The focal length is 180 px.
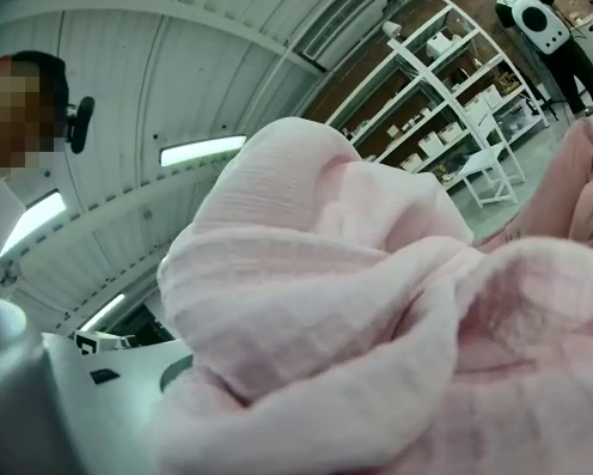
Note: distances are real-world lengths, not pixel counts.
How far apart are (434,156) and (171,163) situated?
3.27 m

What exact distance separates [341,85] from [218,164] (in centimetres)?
267.2

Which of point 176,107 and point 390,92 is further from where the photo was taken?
point 390,92

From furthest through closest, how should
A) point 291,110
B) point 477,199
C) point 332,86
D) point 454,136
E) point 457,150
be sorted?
point 291,110
point 332,86
point 457,150
point 454,136
point 477,199

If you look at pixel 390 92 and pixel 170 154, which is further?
pixel 390 92

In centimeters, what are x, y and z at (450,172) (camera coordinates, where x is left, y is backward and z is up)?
(-221.3, -199.9, 95.6)

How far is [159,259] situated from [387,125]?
17.835ft

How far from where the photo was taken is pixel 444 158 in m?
2.20

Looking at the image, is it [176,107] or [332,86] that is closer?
[176,107]

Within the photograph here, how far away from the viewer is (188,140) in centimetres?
221.8

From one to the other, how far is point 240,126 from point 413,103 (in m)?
2.90

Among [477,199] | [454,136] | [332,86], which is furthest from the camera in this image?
[332,86]

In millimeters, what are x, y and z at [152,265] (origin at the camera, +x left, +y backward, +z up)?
(3322, -3620, -624)

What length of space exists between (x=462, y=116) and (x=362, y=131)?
4.405 ft

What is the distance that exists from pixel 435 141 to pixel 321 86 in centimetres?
223.0

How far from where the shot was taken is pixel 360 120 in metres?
2.69

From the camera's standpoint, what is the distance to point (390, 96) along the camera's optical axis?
2271mm

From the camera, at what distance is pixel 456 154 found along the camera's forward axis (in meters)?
2.06

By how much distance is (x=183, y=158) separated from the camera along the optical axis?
1.90 m

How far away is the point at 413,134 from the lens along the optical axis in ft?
7.48

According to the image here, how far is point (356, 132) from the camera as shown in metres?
2.41

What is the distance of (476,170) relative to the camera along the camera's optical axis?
3.679 ft

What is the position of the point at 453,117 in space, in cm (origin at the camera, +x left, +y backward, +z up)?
(-231.7, -181.7, 183.3)
